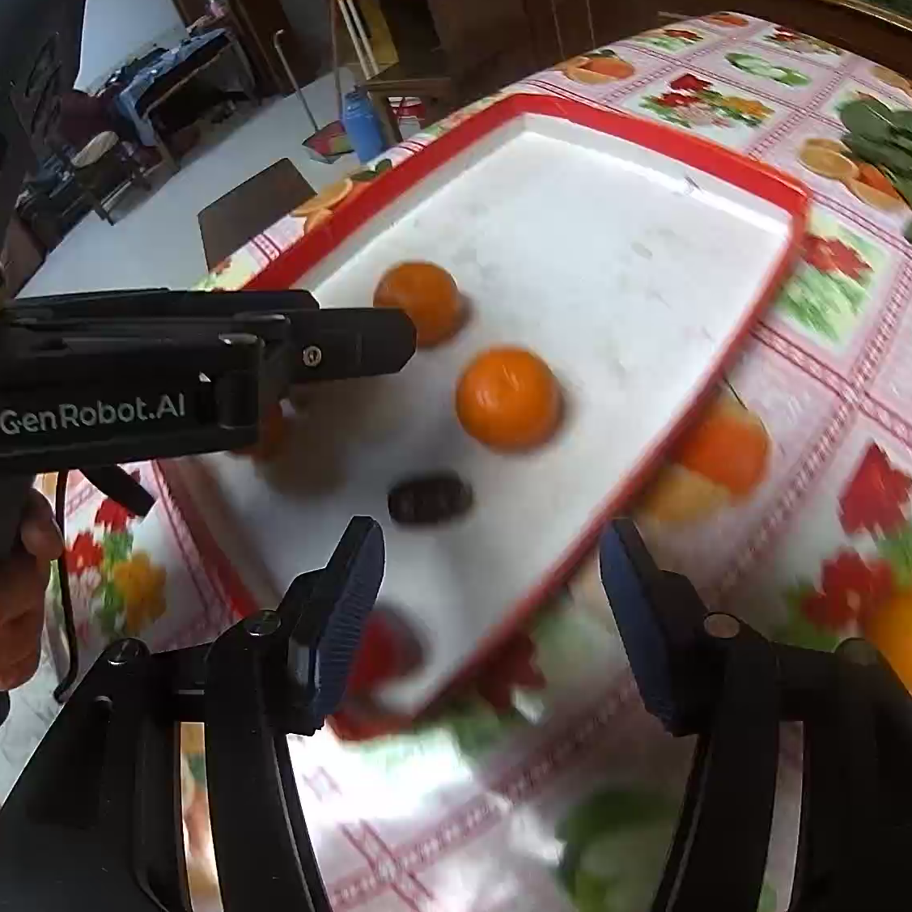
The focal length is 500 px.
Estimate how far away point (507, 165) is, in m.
0.286
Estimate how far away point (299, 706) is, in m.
0.066
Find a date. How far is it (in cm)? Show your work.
Location: (430, 498)
Opposite edges: (388, 506), (472, 492)
Apparent span = sqrt((472 - 388)**2 + (506 - 492)**2) = 85 px
Real span ~ 2.9 cm
Distance from the camera = focal length * real span / apparent span = 500 * 2.9 / 85 = 17.1 cm
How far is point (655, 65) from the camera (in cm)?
34.3
